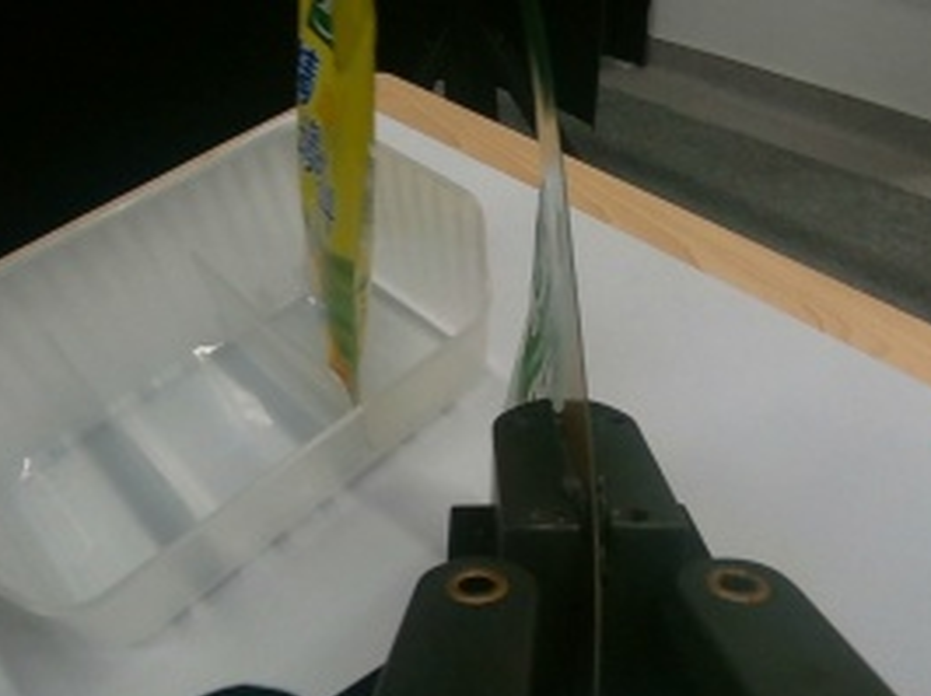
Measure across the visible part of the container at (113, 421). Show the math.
Real size ≈ 16.7 cm
Edge pixels: (112, 204), (286, 527)
Size in the image = sqrt((286 - 112)^2 + (527 - 204)^2) = 367 px
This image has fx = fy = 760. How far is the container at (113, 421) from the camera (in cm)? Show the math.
Distance = focal length * real size / size in the image = 760 * 16.7 / 367 = 34.6 cm
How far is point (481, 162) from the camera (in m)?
0.509
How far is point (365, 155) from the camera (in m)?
0.229
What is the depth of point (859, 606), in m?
0.292
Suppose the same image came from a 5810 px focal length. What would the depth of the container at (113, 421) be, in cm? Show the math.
Distance = focal length * real size / size in the image = 5810 * 16.7 / 367 = 264.4 cm
